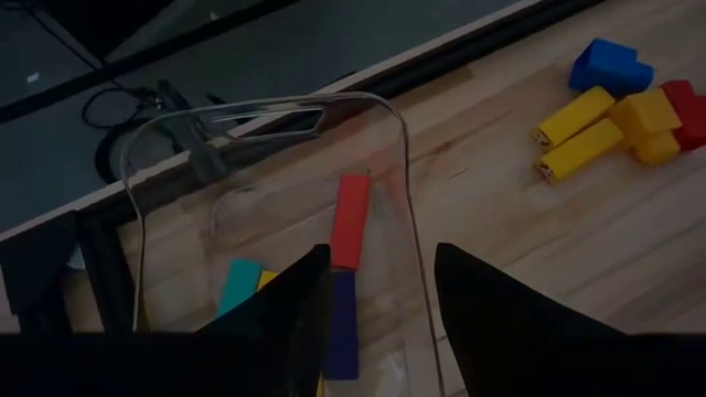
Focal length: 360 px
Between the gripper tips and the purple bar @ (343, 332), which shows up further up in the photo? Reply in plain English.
The gripper tips are further up in the photo.
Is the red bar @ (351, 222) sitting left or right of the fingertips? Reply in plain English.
My answer: left.
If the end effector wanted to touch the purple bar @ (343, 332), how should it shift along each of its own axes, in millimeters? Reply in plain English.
Shift 19 mm left, 122 mm down and 114 mm forward.
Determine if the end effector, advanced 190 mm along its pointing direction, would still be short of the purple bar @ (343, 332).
No.
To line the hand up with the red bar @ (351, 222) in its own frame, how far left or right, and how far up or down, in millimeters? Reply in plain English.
Aligning the claw with the red bar @ (351, 222) in gripper coordinates takes 14 mm left and 57 mm down.
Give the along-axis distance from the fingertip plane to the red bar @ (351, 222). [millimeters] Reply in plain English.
164 mm in the pointing direction.
